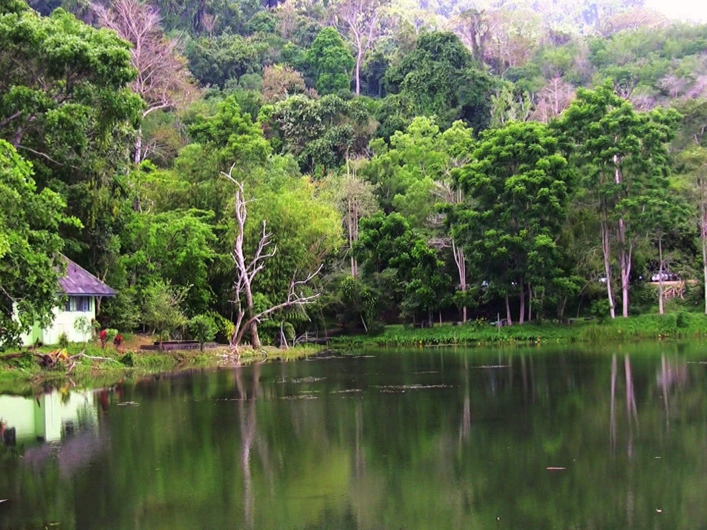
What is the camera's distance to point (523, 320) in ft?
158

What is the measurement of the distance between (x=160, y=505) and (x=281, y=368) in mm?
21707

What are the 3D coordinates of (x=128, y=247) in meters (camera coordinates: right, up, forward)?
(-10.30, 0.80, 40.52)

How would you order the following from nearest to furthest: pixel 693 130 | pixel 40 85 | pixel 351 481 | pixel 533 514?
pixel 533 514 < pixel 351 481 < pixel 40 85 < pixel 693 130

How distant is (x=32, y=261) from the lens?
21.8 meters

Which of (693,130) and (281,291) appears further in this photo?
(693,130)

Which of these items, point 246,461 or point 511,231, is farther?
point 511,231

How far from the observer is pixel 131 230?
1546 inches

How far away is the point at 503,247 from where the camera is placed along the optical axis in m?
45.7

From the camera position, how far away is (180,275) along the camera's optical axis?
133 feet

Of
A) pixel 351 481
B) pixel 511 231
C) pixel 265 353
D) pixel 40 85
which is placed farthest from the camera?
pixel 511 231

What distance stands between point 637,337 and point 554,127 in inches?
473

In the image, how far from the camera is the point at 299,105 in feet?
212

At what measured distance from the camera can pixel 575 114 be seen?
4699 centimetres

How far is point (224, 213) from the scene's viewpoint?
4258 cm

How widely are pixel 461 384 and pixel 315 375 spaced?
21.6 feet

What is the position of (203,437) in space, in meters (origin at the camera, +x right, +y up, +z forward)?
(-2.74, -3.16, 16.29)

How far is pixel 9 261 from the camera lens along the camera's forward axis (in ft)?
70.9

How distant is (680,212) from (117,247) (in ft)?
91.8

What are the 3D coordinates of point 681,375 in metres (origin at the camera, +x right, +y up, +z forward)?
(9.06, -3.07, 25.19)

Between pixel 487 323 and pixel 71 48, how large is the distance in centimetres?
2728

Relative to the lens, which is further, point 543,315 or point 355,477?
point 543,315

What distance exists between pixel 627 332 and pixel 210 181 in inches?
859
